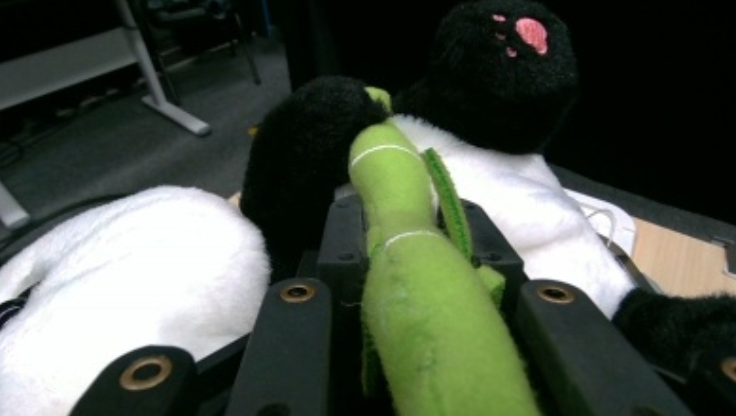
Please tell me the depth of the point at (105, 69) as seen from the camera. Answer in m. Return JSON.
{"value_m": 1.75}
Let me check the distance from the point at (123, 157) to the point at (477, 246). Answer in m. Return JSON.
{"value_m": 1.94}
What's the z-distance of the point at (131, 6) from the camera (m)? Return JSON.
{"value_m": 1.70}
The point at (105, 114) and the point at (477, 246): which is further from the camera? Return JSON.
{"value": "point at (105, 114)"}
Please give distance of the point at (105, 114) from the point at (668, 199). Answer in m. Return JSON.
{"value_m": 2.27}
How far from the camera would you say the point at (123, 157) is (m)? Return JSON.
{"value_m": 1.71}
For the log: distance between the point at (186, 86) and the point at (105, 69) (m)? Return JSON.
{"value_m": 0.48}
